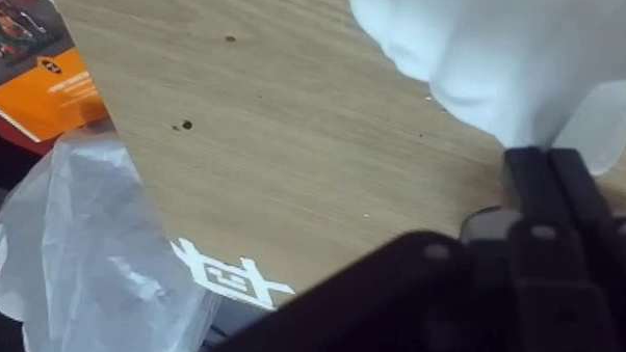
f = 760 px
Distance of the table near (245, 146) from the lens, in inches? Round it. Answer in JSON.
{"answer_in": 15}
Out of the spot at pixel (359, 281) and the spot at pixel (140, 10), which one is the farther away? Answer in JSON.
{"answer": "spot at pixel (140, 10)"}
What's the distance to the spot at pixel (135, 316) from the camera position, in inches? Round it. Answer in JSON.
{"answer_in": 30}
How far off is the spot at pixel (111, 348) from whoever took this picture, in inches? Round it. Answer in JSON.
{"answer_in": 30}
How far into the scene is the spot at pixel (300, 299), counting from the camera, in inches? Round it. Answer in JSON.
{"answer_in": 4}
